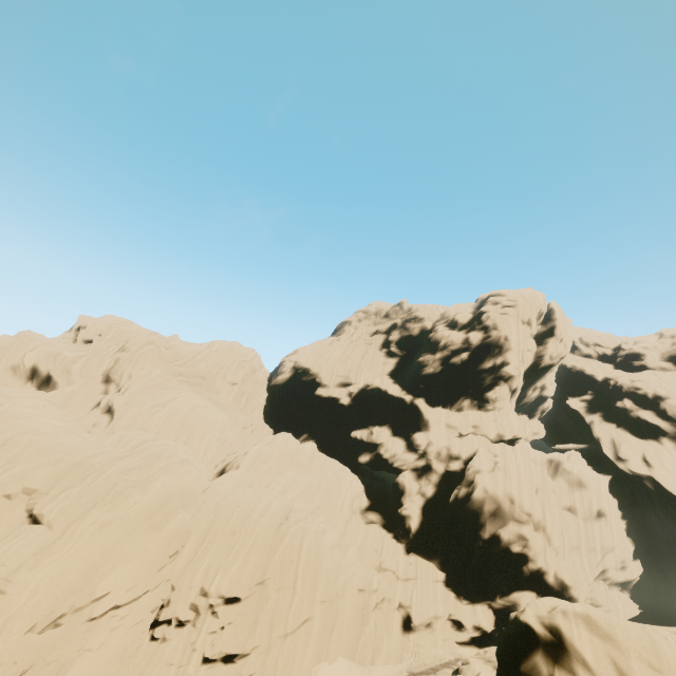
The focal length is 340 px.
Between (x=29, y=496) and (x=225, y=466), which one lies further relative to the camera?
(x=225, y=466)

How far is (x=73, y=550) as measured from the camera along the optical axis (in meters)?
16.3

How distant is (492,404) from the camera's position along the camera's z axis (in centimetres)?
3869

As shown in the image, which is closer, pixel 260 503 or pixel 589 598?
pixel 260 503

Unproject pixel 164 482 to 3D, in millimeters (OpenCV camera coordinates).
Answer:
(-10980, 9111, 21359)

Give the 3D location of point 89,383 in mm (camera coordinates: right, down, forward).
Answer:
(-25666, 4741, 34875)

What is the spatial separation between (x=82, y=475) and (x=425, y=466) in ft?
94.5

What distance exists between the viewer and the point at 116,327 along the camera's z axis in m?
48.2

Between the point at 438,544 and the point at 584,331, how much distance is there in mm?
60519

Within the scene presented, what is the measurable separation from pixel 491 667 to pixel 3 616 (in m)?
21.2

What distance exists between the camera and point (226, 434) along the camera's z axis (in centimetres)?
3766

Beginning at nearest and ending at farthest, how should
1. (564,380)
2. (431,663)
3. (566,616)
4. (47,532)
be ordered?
(566,616)
(47,532)
(431,663)
(564,380)

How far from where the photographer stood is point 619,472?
38.6 metres

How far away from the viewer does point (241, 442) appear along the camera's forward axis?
4109cm

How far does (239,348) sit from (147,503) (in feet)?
114

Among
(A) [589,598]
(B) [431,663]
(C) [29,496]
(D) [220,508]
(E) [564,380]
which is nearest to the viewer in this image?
(C) [29,496]

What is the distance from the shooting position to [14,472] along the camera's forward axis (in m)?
18.1

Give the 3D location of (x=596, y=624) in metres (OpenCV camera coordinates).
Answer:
(7.14, 7.93, 9.34)

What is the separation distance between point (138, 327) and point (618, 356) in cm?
7692

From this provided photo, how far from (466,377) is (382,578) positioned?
75.0 feet

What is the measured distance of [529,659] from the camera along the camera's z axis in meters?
9.53

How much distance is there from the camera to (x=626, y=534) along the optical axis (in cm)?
3378

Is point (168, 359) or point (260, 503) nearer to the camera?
point (260, 503)
